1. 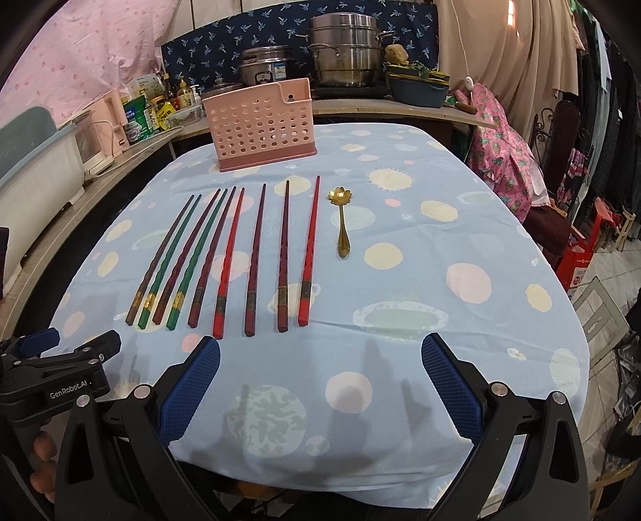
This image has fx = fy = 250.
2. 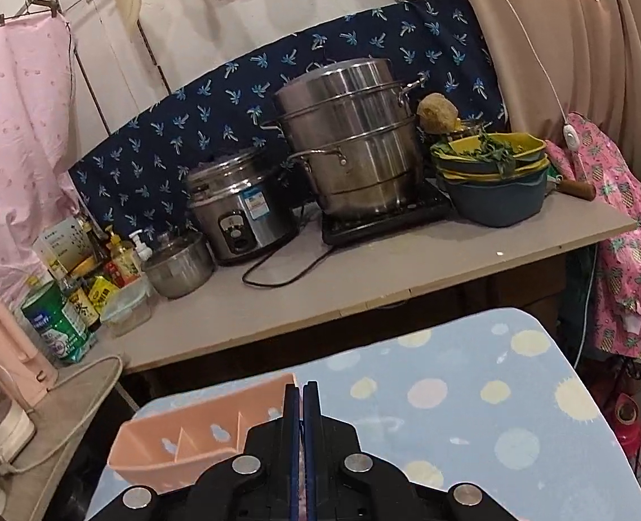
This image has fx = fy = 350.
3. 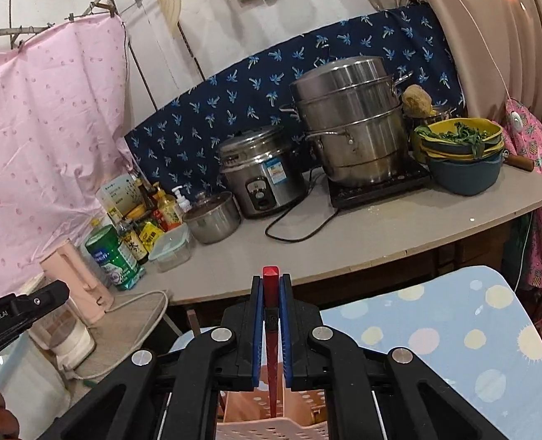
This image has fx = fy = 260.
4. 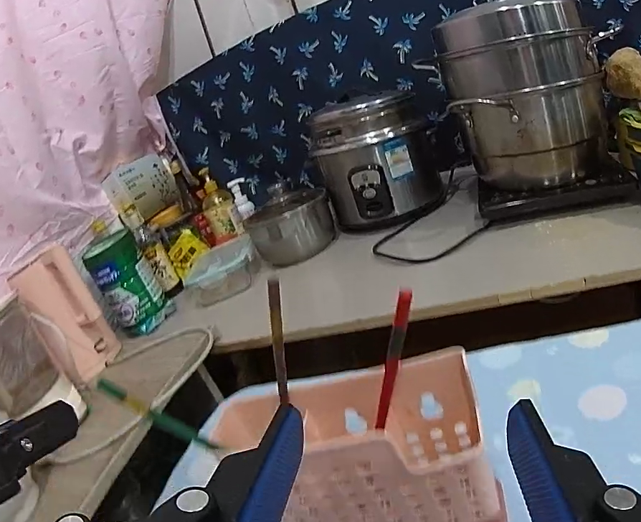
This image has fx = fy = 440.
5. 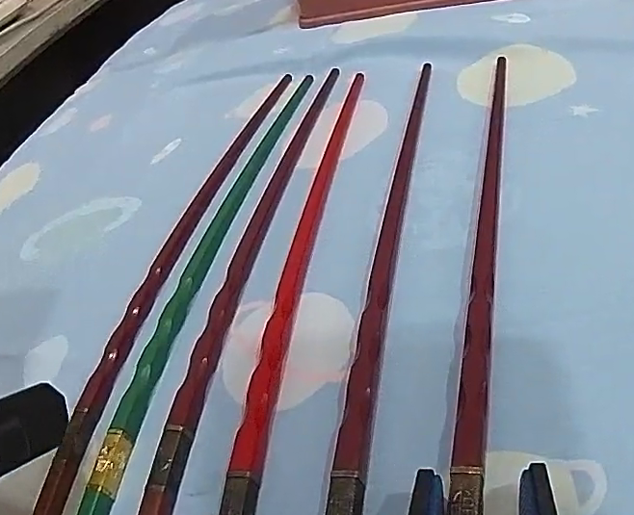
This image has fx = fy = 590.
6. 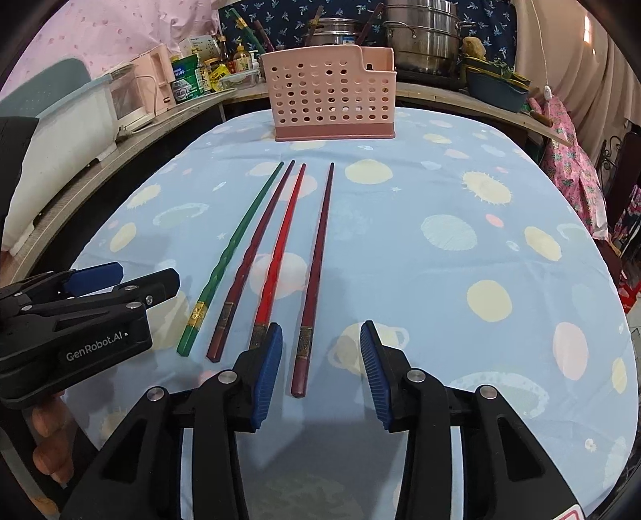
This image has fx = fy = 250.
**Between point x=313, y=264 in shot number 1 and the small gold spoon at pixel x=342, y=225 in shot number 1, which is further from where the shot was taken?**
The small gold spoon at pixel x=342, y=225 in shot number 1.

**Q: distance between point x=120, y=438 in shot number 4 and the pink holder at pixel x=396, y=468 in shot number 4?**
42.0 centimetres.

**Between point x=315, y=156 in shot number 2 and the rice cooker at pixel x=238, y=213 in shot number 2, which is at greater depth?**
The rice cooker at pixel x=238, y=213 in shot number 2.

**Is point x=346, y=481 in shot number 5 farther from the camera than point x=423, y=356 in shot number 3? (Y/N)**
N.

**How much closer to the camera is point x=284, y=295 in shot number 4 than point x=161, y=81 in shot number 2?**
21.8 centimetres.

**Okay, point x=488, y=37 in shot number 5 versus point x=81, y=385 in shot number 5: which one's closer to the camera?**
Point x=81, y=385 in shot number 5.

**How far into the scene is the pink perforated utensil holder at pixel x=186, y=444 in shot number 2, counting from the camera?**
27.7 centimetres.

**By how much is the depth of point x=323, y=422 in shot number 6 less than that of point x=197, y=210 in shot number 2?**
72.2 centimetres.

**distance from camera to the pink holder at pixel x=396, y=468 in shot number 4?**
25.1 centimetres.

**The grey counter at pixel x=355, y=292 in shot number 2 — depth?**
57.6 centimetres.

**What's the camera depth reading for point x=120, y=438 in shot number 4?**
51.1 centimetres.

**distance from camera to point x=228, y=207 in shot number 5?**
23.4 centimetres.

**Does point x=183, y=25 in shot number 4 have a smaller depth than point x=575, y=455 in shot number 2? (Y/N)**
N.

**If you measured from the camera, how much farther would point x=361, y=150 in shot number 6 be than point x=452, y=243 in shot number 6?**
11.4 centimetres.

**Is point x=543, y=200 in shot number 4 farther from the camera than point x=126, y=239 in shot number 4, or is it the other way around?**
Point x=126, y=239 in shot number 4.

